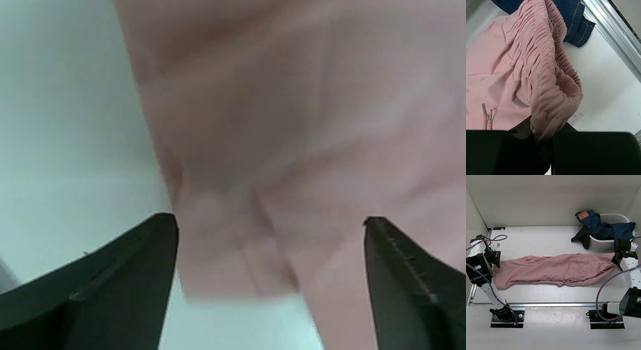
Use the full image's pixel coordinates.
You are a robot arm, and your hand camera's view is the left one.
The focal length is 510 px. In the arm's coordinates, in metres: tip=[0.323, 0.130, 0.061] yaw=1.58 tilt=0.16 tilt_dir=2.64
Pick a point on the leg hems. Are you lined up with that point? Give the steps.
Leg hems: pixel (214, 257)
Where the gripper would land: (262, 124)
Offset right in the picture ≈ -0.026 m
Offset up in the picture ≈ -0.080 m
Picture right, in the arm's axes = (cos(yaw), sin(yaw)) = (cos(1.58), sin(1.58)) = (-0.009, 1.000)
Picture up, in the arm's axes = (-sin(yaw), cos(yaw)) = (-1.000, -0.009)
Move = offset right × picture right + offset up × picture up = -0.026 × (-0.009, 1.000) + (-0.080) × (-1.000, -0.009) = (0.080, -0.025) m
New position = tip + move = (0.323, 0.130) + (0.080, -0.025) = (0.403, 0.105) m
Length of the move = √(0.080² + (-0.025)²) = 0.084 m
Lined up (within 0.02 m)? 0.084 ≥ 0.02, so no
